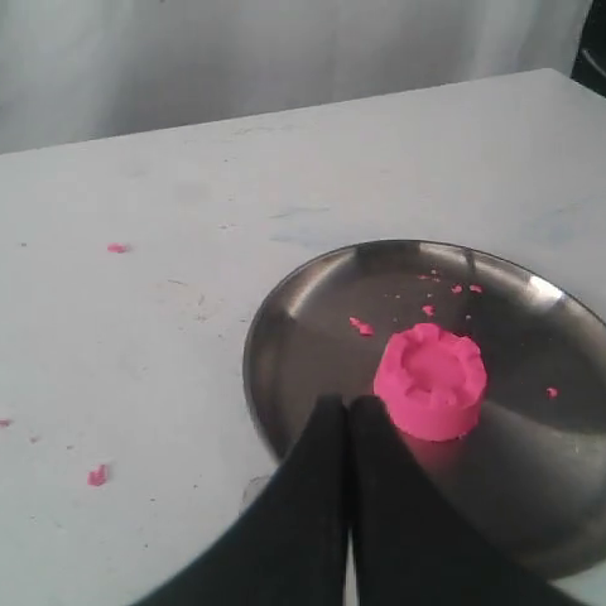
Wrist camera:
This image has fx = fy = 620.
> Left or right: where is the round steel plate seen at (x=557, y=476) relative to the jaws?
right
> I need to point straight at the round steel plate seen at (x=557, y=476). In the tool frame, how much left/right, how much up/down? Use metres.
right by 0.122 m, down by 0.158 m
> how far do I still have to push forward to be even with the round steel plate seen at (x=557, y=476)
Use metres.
0.190 m
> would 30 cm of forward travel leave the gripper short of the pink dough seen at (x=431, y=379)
no
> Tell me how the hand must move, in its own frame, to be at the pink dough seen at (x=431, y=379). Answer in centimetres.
right by 5.2 cm, down by 11.0 cm, forward by 21.3 cm
